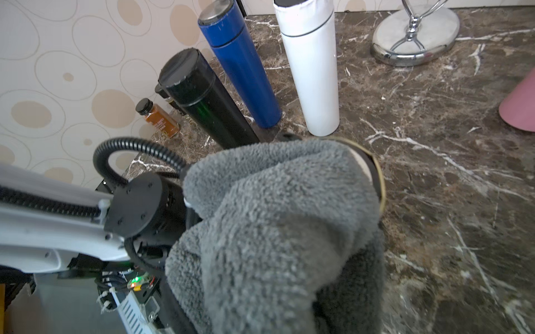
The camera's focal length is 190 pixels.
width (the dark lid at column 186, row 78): 2 in.
